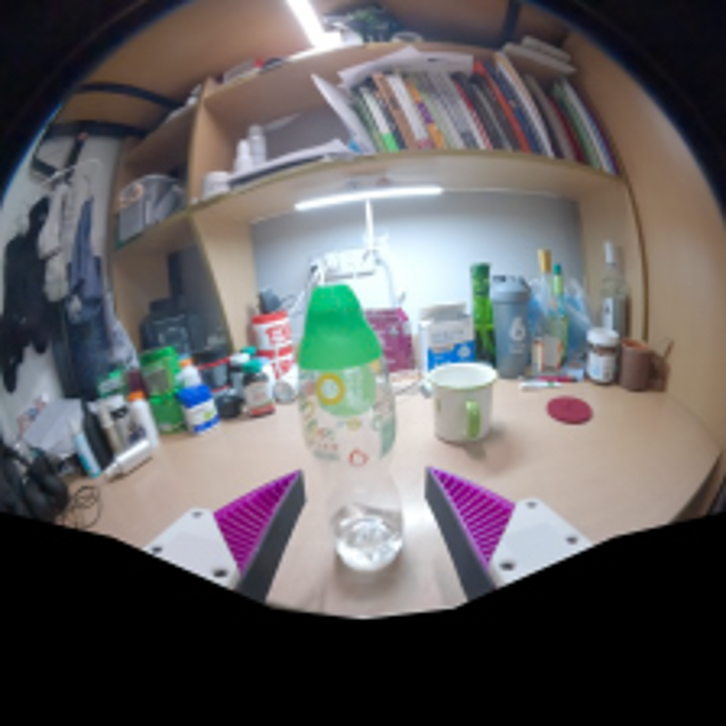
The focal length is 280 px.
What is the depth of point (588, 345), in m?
0.545
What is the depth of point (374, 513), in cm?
19.3
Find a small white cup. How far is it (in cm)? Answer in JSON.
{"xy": [461, 390], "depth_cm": 34.6}
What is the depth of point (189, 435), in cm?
47.0
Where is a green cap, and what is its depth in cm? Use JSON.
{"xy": [338, 335], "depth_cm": 16.1}
